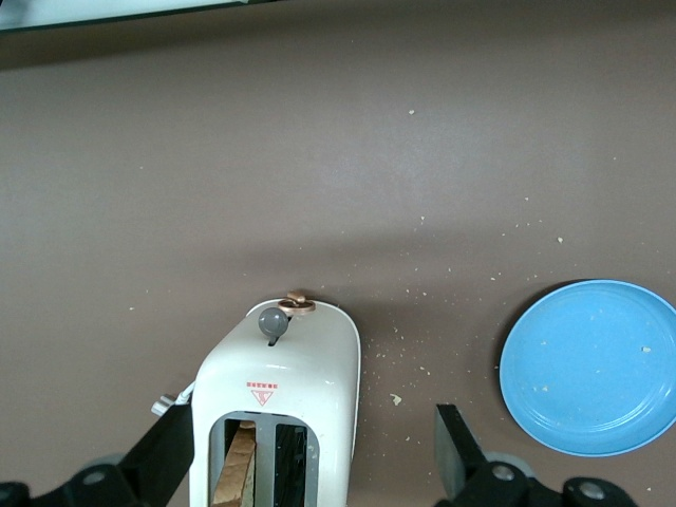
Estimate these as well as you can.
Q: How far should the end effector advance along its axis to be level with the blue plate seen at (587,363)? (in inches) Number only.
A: 11.0
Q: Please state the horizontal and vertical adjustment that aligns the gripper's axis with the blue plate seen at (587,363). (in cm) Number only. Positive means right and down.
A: [28.2, 7.9]
